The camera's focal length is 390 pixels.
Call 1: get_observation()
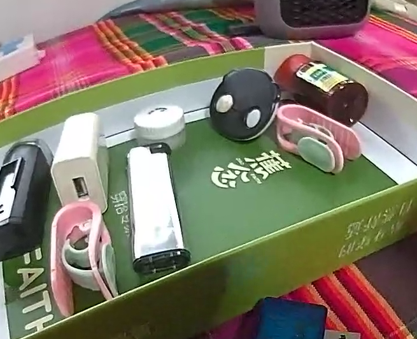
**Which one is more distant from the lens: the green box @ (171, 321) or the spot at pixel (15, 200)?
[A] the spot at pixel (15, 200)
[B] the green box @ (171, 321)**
[A]

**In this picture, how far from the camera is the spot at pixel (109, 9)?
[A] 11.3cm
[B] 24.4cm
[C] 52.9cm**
[C]

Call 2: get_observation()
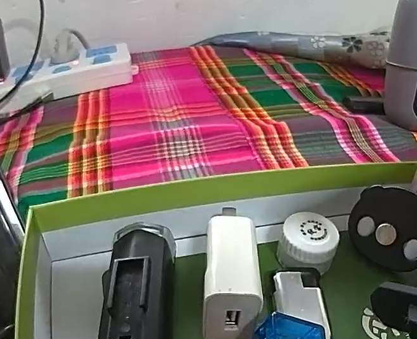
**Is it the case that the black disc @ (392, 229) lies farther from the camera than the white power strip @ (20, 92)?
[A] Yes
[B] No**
[B]

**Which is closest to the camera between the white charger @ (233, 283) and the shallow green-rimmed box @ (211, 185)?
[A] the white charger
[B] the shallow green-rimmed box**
[A]

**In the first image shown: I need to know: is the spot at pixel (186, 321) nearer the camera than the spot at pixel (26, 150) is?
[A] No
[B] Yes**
[B]

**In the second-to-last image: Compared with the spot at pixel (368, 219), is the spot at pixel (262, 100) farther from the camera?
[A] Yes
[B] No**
[A]

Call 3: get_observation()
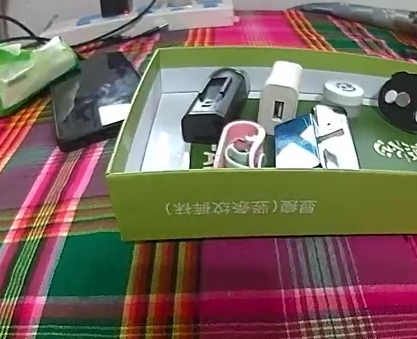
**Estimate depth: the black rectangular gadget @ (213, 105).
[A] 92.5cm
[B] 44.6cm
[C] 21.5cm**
[C]

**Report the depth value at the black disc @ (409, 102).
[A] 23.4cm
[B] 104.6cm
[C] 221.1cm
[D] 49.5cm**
[A]

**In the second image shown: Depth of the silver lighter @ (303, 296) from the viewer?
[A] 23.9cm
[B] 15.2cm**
[B]

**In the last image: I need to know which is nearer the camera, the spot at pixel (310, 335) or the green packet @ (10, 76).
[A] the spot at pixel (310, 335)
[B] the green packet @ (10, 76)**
[A]

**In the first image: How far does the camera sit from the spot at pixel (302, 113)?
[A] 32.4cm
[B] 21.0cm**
[B]

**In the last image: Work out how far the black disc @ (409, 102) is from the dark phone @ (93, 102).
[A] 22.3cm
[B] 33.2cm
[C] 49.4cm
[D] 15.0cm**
[A]

